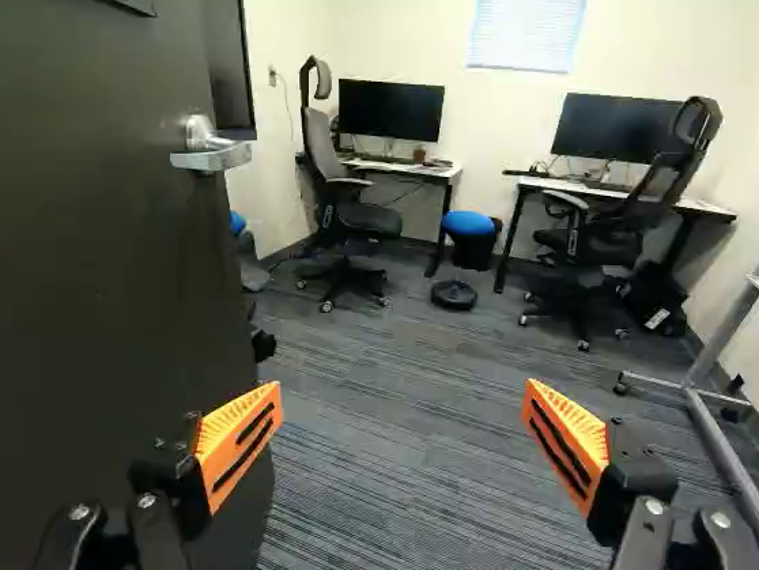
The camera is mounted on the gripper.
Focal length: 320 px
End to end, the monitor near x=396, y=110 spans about 0.79 m.
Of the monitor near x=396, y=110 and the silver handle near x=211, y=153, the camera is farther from the monitor.
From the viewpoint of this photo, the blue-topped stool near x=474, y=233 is 1.88 m away.
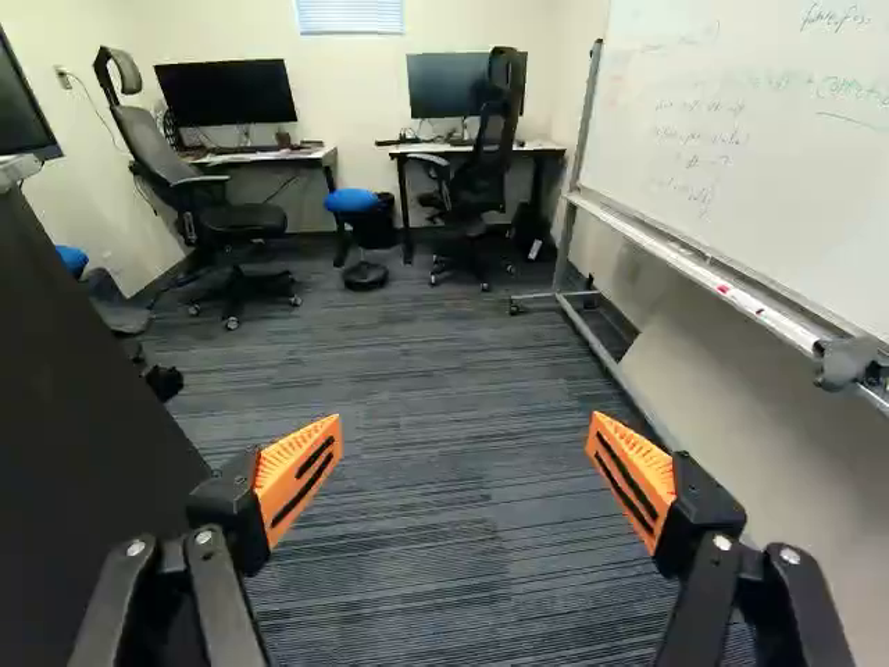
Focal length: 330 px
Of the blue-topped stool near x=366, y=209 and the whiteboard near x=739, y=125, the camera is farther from the blue-topped stool.
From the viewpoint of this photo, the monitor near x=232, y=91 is 2.14 m away.
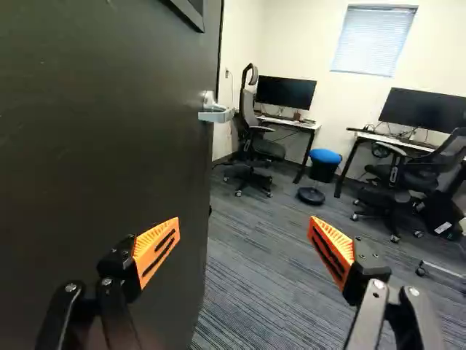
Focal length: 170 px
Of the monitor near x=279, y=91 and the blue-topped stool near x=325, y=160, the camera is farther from the monitor.
